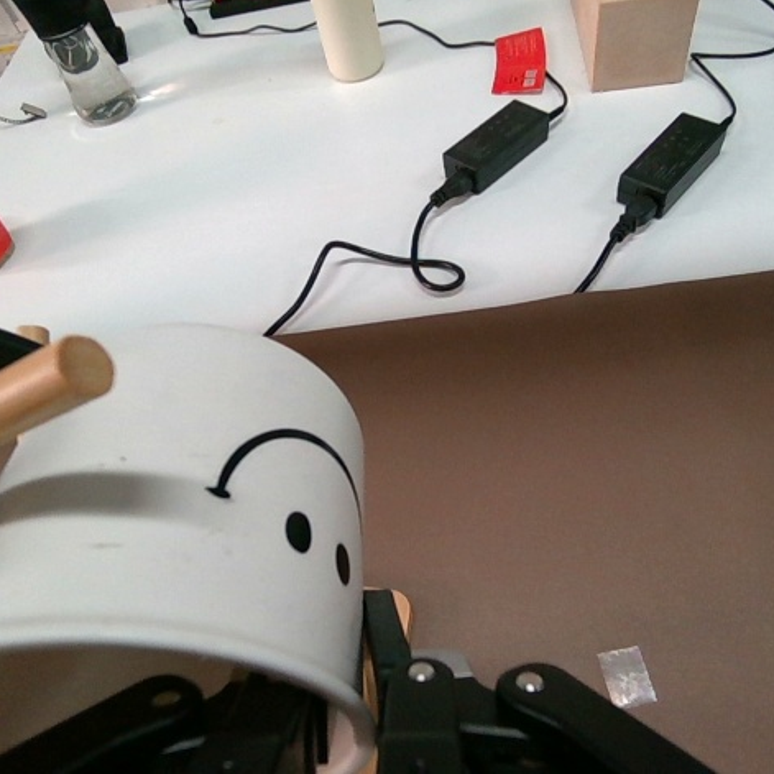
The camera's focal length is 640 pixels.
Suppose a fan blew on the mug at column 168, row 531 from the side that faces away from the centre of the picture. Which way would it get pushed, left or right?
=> right
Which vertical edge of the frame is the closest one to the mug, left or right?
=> left
